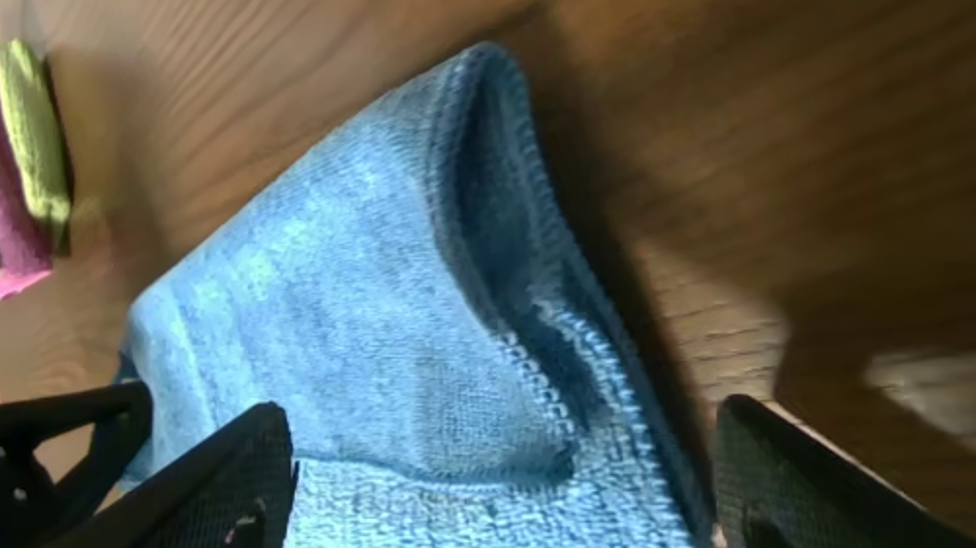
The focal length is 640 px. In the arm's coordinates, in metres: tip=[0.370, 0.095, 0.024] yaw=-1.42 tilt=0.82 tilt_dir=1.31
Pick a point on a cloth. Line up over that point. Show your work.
Cloth: pixel (22, 248)
Spot straight below the gripper: (602, 392)
Offset right in the picture ≈ -0.442 m
Offset up in the picture ≈ -0.031 m, ignoring height (the point only appears above the landing spot because of the viewpoint)
Picture right, in the arm's axes = (cos(yaw), sin(yaw)) = (cos(-1.42), sin(-1.42)) = (0.150, -0.989)
Picture up, in the arm's axes = (-sin(yaw), cos(yaw)) = (0.989, 0.150)
Move = offset right × picture right + offset up × picture up = -0.442 × (0.150, -0.989) + (-0.031) × (0.989, 0.150) = (-0.097, 0.432) m
New position = tip + move = (0.370, 0.095) + (-0.097, 0.432) = (0.273, 0.527) m
Length of the move = √((-0.097)² + 0.432²) = 0.443 m
Already lined up (within 0.02 m)? 0.443 ≥ 0.02, so no
